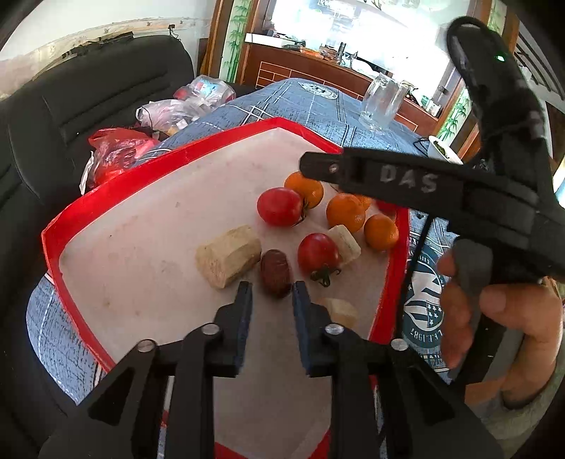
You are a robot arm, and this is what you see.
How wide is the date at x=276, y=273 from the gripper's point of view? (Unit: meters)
Somewhere near 0.020 m.
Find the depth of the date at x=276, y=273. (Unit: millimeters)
About 128 mm.
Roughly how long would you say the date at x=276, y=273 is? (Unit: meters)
close to 0.031 m
